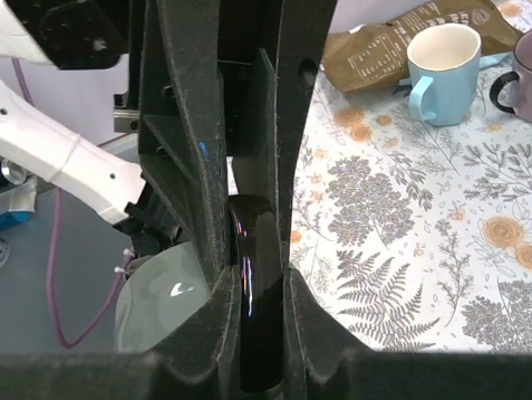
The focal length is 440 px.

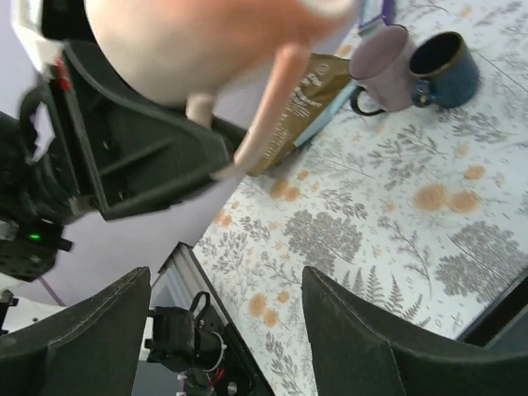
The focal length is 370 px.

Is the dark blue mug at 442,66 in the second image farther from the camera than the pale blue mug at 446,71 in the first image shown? nope
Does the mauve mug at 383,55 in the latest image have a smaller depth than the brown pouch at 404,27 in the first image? yep
